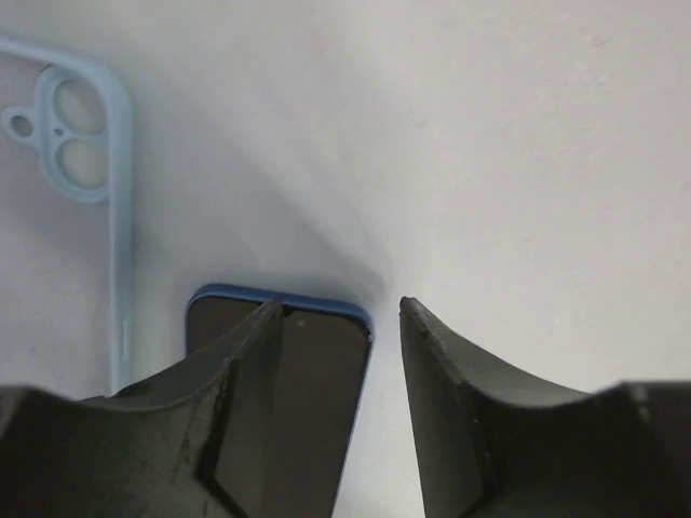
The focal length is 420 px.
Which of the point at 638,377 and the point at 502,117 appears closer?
the point at 502,117

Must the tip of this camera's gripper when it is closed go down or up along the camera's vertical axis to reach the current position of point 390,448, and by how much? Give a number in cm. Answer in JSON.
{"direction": "down", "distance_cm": 7.1}

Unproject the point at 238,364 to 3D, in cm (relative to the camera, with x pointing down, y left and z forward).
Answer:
(2.2, 2.4, 9.0)

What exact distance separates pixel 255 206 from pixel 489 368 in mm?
95

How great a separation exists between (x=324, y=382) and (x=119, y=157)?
4.39 inches

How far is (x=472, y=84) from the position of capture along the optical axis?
0.133m

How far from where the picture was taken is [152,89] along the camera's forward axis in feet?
0.424

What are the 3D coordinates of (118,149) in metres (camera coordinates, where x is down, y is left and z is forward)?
(-0.036, 0.073, 0.133)

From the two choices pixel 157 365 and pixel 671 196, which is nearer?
pixel 671 196

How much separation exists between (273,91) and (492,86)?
6.9cm

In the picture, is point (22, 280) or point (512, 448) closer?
point (512, 448)

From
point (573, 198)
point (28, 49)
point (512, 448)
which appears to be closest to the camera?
point (512, 448)

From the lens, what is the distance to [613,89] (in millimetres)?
135

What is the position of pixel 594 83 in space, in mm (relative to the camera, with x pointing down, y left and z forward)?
(-58, -79, 135)

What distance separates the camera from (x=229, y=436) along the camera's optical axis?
8.1 centimetres

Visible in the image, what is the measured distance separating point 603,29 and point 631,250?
0.264 feet

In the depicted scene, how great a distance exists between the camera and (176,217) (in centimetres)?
14.7

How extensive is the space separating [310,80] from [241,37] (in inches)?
0.92

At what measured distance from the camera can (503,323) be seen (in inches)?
6.78

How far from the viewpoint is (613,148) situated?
144 millimetres

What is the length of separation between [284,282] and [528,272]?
0.094 metres

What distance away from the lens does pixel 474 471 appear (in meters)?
0.067

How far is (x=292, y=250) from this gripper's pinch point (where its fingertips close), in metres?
0.029

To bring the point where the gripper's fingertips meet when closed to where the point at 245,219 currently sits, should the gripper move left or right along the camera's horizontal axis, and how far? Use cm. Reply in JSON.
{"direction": "left", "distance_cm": 3.5}

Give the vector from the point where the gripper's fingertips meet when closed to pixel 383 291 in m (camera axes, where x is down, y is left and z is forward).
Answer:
(-0.006, -0.015, 0.014)

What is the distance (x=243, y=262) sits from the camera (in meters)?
0.156

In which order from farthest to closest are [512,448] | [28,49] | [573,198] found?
1. [573,198]
2. [28,49]
3. [512,448]
